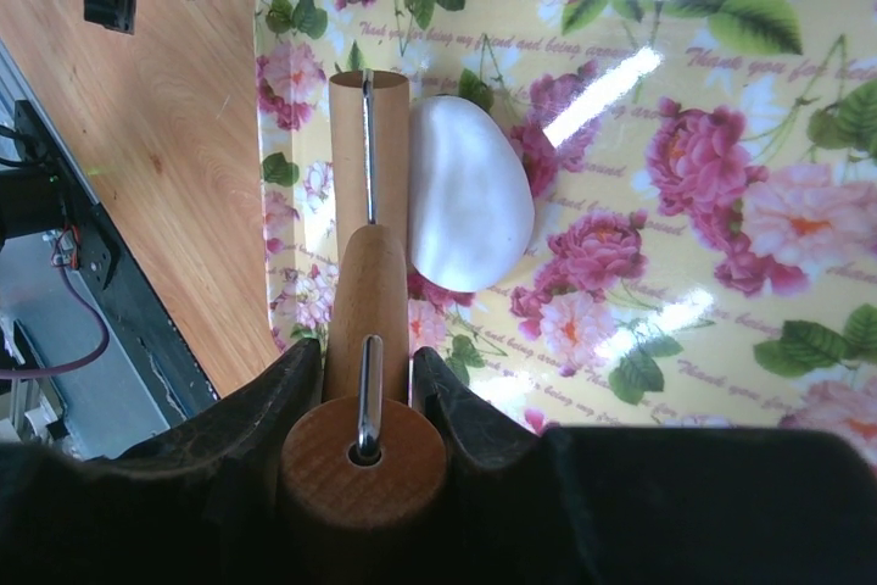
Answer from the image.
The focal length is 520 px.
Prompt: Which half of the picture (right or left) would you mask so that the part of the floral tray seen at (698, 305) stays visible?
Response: left

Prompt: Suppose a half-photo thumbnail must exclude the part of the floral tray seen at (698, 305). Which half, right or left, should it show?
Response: left

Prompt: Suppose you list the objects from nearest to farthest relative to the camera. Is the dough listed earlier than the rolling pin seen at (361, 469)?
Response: no

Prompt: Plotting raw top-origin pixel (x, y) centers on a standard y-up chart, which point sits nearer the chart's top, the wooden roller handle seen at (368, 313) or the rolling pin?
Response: the rolling pin

